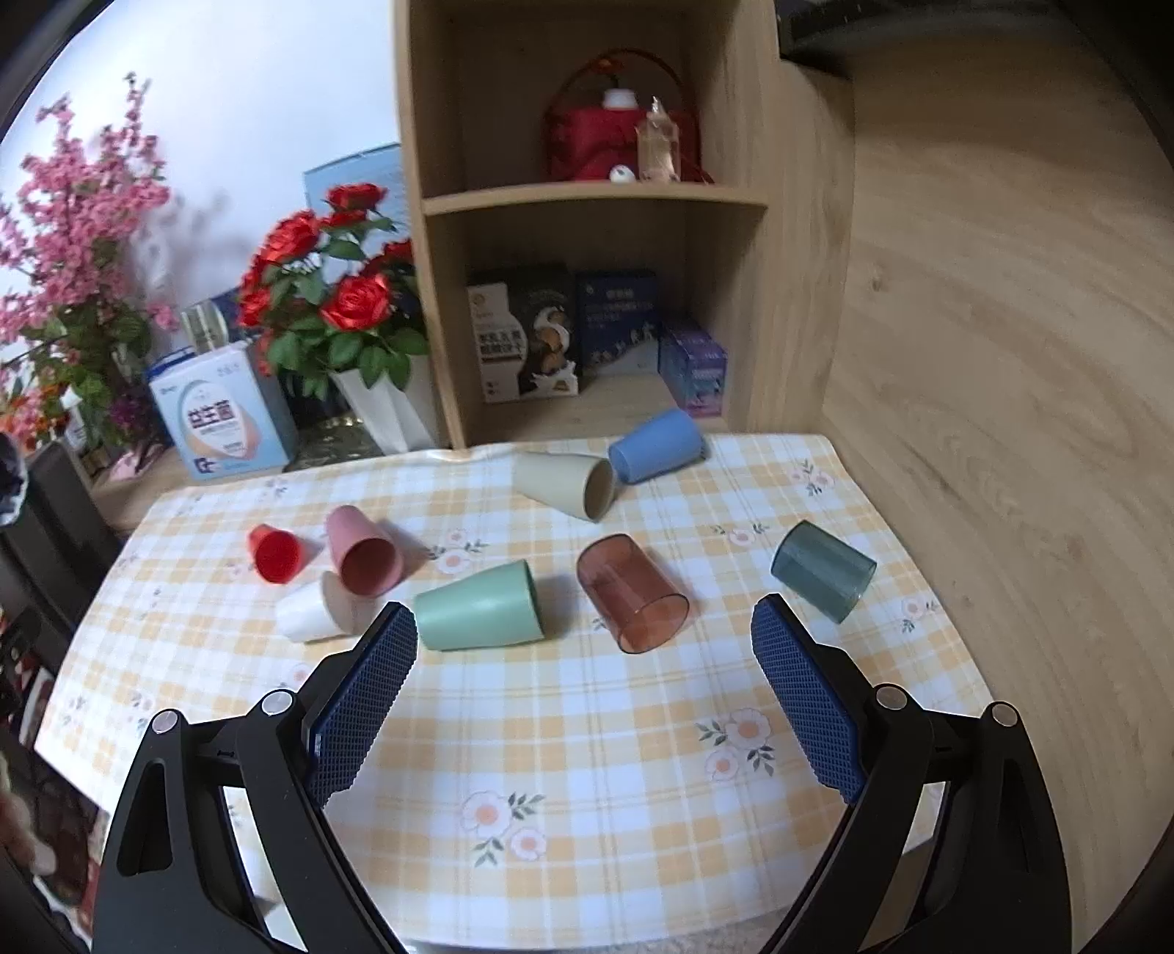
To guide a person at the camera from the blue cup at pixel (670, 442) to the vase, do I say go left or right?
Left
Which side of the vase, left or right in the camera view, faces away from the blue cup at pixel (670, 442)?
Left
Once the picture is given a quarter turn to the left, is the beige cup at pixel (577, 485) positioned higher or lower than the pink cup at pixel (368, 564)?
Higher
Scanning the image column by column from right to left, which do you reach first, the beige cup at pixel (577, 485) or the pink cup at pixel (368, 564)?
The beige cup
